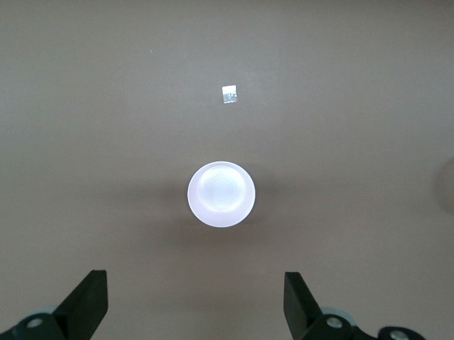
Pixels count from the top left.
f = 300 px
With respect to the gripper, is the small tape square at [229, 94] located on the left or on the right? right
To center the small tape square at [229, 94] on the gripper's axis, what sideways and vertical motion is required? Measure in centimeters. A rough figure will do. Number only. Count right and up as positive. [3, 15]
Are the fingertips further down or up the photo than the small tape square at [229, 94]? down
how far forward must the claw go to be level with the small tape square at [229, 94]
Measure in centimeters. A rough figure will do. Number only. 40
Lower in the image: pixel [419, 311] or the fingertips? pixel [419, 311]
